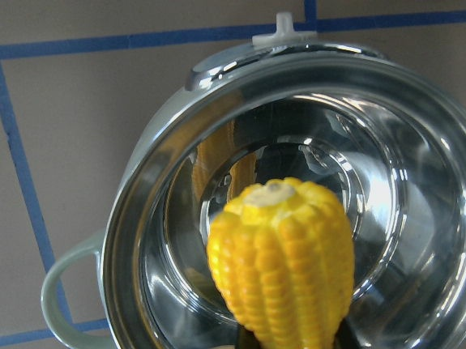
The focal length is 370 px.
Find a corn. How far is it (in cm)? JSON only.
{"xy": [280, 244], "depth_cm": 11.2}
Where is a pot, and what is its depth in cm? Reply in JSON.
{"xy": [422, 308], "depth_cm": 26.9}
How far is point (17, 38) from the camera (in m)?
0.27
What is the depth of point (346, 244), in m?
0.12
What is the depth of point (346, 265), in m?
0.12
